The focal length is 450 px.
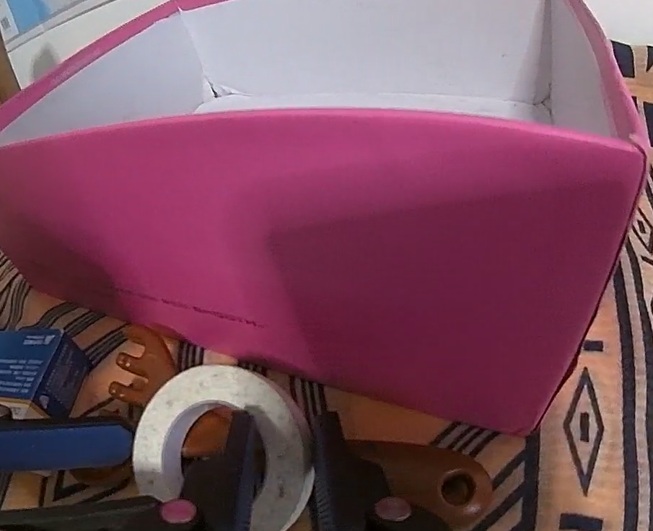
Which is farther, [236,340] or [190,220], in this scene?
[236,340]

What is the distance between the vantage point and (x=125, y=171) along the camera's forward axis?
4.28 inches

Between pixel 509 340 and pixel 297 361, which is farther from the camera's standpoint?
pixel 297 361

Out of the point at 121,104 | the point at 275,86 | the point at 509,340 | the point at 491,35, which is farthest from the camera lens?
the point at 275,86

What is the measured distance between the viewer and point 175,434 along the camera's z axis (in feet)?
0.420

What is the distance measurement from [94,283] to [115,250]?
46mm

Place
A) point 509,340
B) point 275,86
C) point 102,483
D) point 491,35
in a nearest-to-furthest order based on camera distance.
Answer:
point 509,340 → point 102,483 → point 491,35 → point 275,86

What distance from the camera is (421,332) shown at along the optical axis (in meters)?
0.111

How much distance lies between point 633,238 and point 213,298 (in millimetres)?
195

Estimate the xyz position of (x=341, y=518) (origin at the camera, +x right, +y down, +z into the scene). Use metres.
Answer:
(0.004, 0.047, 0.074)

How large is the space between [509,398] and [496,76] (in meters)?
0.237

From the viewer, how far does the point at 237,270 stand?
124mm

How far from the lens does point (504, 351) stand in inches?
4.03

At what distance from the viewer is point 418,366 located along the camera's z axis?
123 millimetres

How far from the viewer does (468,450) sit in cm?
12.8

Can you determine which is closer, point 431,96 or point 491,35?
point 491,35

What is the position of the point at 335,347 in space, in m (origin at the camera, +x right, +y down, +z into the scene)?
(0.003, 0.025, 0.134)

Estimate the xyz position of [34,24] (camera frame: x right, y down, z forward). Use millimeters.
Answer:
(-395, -358, 460)

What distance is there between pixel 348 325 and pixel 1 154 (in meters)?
0.138

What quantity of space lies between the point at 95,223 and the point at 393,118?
111 mm

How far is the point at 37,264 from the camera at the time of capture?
19.9 centimetres

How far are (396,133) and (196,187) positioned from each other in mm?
53

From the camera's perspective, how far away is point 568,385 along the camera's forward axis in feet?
0.448
